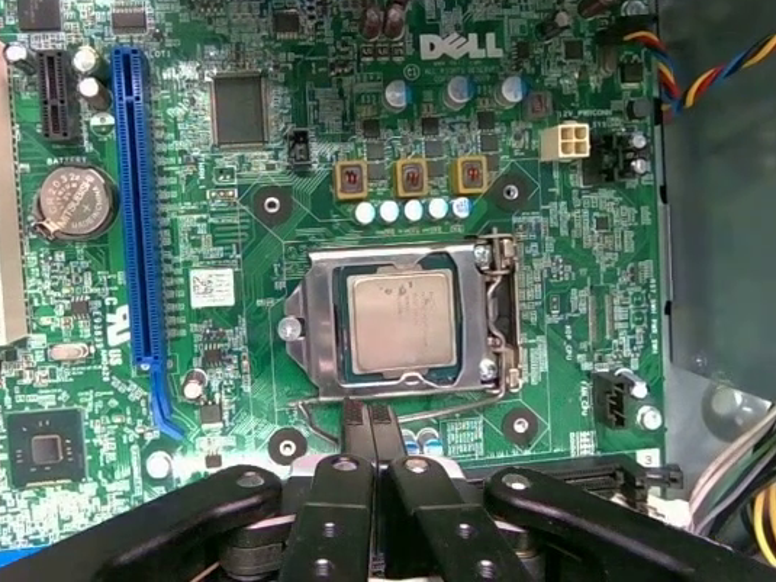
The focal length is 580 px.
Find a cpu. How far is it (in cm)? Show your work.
Location: (401, 322)
Opposite edges: (350, 323), (454, 319)
Size in the image = sqrt((454 - 350)^2 + (323 - 319)^2) = 104 px
True size ≈ 3.2 cm
Distance from the camera = focal length * true size / size in the image = 580 * 3.2 / 104 = 17.8 cm
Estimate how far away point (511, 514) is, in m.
0.10
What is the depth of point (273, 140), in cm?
17.6
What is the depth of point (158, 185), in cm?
17.3
